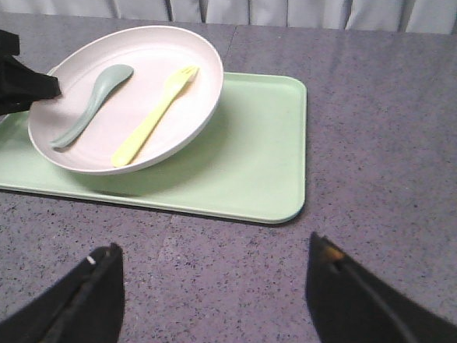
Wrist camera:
Cam-frame gripper up/down to face the plate at (156,51) ... up
required lateral move for the plate at (156,51) ... left
the plate at (156,51) ahead of fingertips along the gripper's pointing direction ... 0.422 metres
